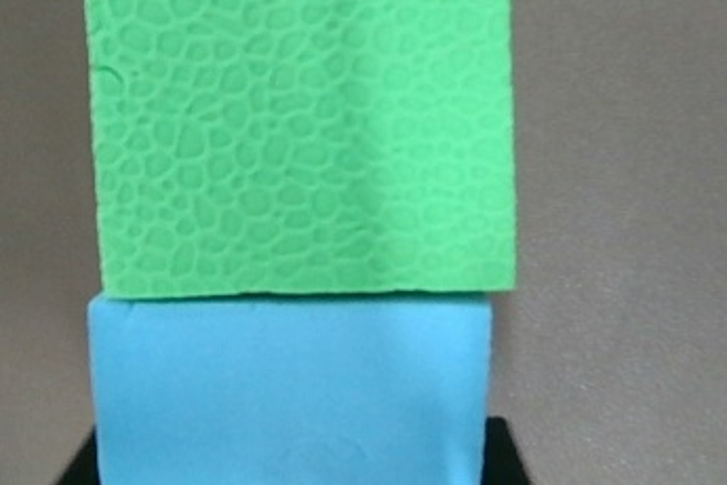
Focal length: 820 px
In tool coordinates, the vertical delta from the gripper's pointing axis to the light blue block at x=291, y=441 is 23 millimeters up.
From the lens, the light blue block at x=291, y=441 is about 118 millimeters away.
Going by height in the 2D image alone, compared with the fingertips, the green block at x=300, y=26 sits higher.
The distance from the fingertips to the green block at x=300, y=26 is 94 millimeters.
